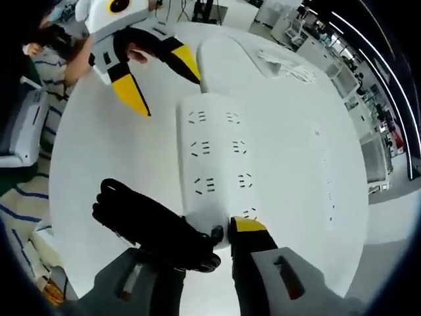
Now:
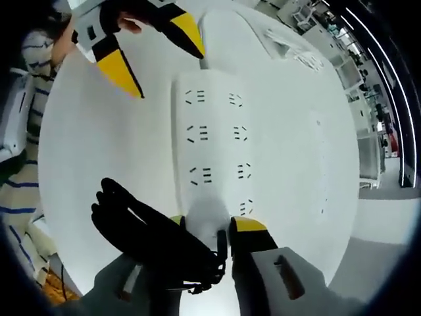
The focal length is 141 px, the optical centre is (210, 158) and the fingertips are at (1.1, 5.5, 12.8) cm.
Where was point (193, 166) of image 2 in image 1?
[197, 177]
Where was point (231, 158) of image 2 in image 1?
[232, 169]
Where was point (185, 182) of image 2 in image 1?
[190, 191]
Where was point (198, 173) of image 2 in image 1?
[202, 183]
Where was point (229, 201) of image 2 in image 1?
[232, 208]
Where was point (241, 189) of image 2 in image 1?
[244, 198]
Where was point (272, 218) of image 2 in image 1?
[277, 226]
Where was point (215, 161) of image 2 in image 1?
[217, 172]
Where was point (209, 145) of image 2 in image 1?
[211, 158]
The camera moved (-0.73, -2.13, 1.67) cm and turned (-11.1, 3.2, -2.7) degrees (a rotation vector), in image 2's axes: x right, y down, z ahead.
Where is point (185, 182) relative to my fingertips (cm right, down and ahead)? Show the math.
In image 1: (190, 191)
Lens distortion: small
With the camera's turn undone = (190, 191) rotated by (11.1, -3.2, 2.7) degrees = (182, 162)
Shift in y = 162 - 182 = -20 px
Pixels from centre = 162 - 158 = 4 px
Depth = (focal length · move down - pixels from centre · move ahead) / shift = (141 · (-2.13) - 4 · 1.67) / (-20) = (-300.33 - 6.68) / (-20) = -307.01 / (-20) = 15.4 cm
Right of the camera = (x - centre x) · depth / focal length = (185 - 210) · 15.4 / 141 = -2.7 cm
Down from the camera = (y - centre y) · depth / focal length = (182 - 158) · 15.4 / 141 = 2.6 cm
From the fingertips = (right, down, depth) - fingertips = (-2.7, 2.6, 15.4) - (1.1, 5.5, 12.8) = (-3.8, -2.9, 2.6) cm
Between the fingers? no
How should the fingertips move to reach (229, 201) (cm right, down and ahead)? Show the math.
In image 1: (232, 208)
Lens distortion: small
With the camera's turn undone = (232, 208) rotated by (11.1, -3.2, 2.7) degrees = (222, 179)
Shift in y = 179 - 201 = -22 px
Pixels from centre = 179 - 158 = 21 px
Depth = (focal length · move down - pixels from centre · move ahead) / shift = (141 · (-2.13) - 21 · 1.67) / (-22) = (-300.33 - 35.07) / (-22) = -335.4 / (-22) = 15.2 cm
Right of the camera ≈ 2.2 cm
Down from the camera ≈ 4.8 cm
From the fingertips = (right, down, depth) - fingertips = (2.2, 4.8, 15.2) - (1.1, 5.5, 12.8) = (1.1, -0.7, 2.4) cm
Between the fingers? no
